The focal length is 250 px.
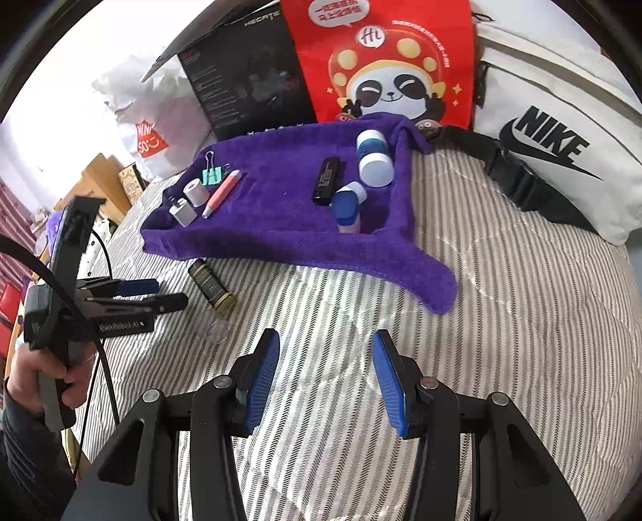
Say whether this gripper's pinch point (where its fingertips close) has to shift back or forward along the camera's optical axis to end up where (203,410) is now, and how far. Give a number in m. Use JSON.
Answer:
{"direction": "back", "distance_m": 0.069}

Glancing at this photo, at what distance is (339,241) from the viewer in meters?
0.178

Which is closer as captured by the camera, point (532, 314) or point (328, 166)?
point (532, 314)

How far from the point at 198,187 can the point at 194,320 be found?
192 mm

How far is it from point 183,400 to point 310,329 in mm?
123

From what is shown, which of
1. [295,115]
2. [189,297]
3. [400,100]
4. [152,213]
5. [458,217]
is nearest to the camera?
[458,217]

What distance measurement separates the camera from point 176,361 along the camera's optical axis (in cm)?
19.3

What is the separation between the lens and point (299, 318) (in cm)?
19.3

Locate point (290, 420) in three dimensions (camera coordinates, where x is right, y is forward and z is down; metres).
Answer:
(-0.025, 0.149, 0.103)

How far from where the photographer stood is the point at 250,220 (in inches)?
10.43

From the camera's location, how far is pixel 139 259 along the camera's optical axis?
0.300 m

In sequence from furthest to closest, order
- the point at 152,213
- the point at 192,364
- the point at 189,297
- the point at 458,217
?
the point at 152,213 → the point at 189,297 → the point at 458,217 → the point at 192,364

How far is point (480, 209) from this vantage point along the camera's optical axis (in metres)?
0.211

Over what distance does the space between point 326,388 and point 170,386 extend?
0.490 ft

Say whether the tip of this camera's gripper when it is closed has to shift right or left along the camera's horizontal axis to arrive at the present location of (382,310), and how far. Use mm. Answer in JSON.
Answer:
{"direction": "right", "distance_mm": 40}

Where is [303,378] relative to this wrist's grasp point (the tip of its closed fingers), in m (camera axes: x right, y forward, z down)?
(-0.018, 0.036, 0.039)

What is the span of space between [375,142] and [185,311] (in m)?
0.271

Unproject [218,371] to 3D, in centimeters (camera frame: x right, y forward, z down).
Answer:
(-8.9, 18.0, 8.3)

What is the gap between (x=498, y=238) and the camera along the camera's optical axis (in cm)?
18.8

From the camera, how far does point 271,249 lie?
21.0cm

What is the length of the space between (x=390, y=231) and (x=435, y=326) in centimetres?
7.6

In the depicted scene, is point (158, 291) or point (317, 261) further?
point (158, 291)

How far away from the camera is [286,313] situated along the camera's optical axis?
0.649ft

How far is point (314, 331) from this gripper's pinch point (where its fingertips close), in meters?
0.056

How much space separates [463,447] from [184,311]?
0.891ft

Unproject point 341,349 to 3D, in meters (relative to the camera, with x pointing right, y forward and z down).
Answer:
(0.011, 0.171, 0.055)
